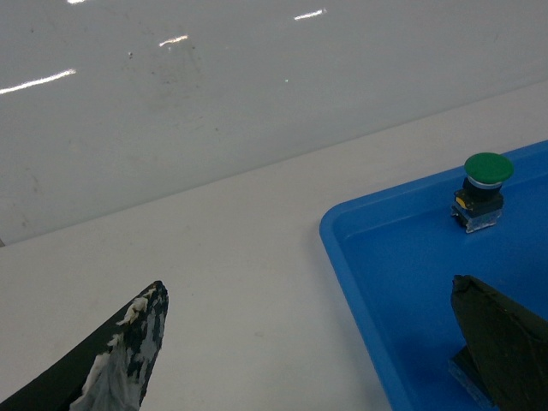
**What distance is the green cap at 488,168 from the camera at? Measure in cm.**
Looks like 30.4 cm.

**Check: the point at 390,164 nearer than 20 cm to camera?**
No.

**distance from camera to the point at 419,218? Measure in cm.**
It's roughly 37.3 cm from the lens.

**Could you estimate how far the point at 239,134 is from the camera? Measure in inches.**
Roughly 19.4 in from the viewpoint.

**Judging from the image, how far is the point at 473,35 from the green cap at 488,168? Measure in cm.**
Best guess: 29.0 cm.

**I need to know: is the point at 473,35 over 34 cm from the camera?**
Yes.

